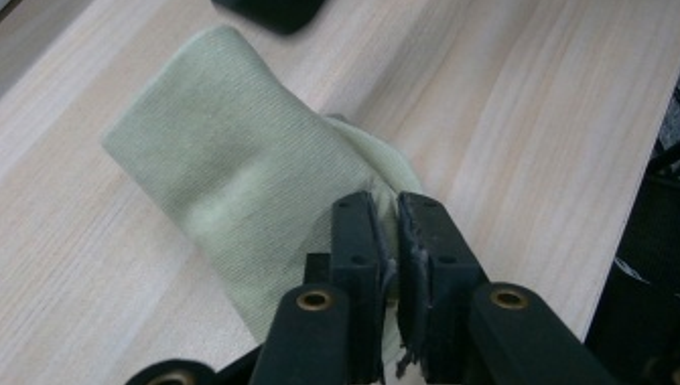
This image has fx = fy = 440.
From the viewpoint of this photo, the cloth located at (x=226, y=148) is 106 millimetres away.
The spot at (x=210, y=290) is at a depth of 134 millimetres.
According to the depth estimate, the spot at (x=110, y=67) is 176 millimetres from the camera.
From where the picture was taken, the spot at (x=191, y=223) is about 118 millimetres away.
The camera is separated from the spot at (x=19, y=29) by 191 millimetres.
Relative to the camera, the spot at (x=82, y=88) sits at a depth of 173 millimetres.
